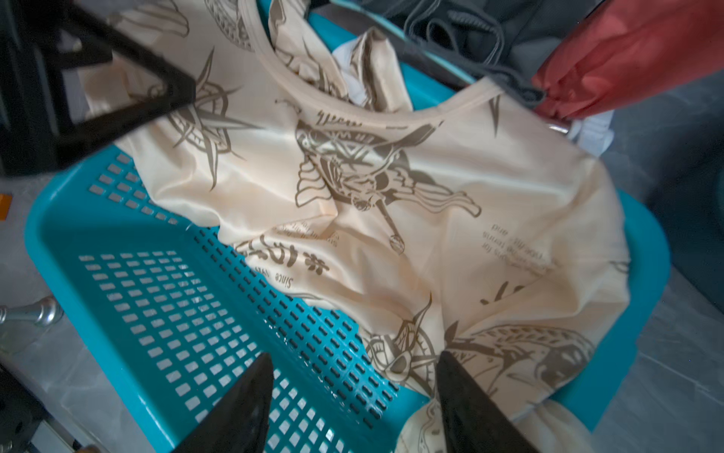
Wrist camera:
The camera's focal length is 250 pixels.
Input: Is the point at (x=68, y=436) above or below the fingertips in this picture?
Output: In the picture, the point at (x=68, y=436) is below the fingertips.
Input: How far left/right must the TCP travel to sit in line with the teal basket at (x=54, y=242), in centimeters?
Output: Something like 22.5 cm to the left.
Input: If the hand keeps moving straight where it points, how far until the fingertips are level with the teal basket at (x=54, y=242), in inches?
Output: Around 3.9 in to go.
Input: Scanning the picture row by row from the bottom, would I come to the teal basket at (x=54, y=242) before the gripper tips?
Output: No.
